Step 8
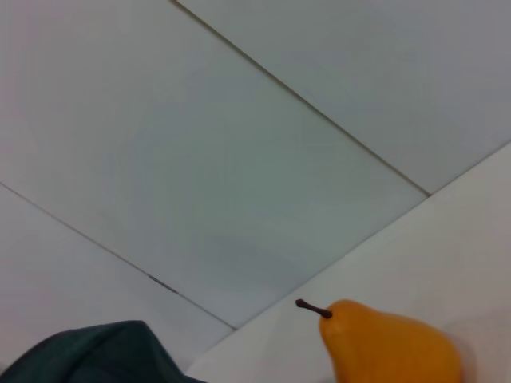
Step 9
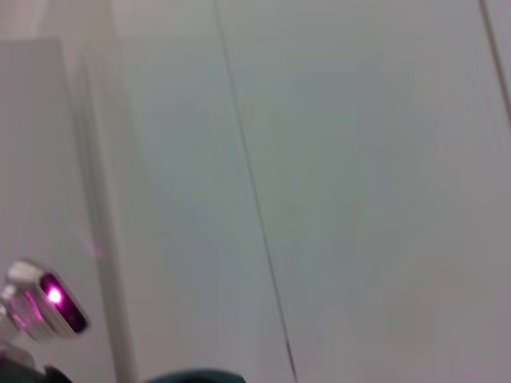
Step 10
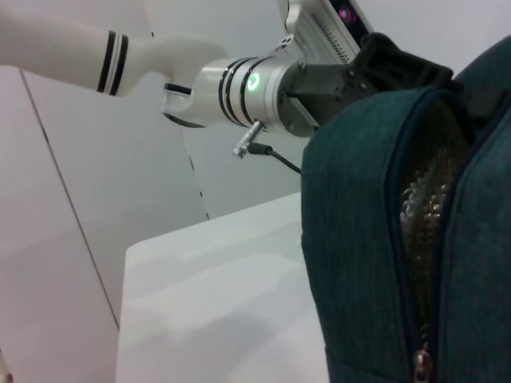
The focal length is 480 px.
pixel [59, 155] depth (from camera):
1471 millimetres.
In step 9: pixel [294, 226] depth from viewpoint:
624 millimetres.
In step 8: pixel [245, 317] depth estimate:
677 millimetres.
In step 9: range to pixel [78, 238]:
1410 millimetres.
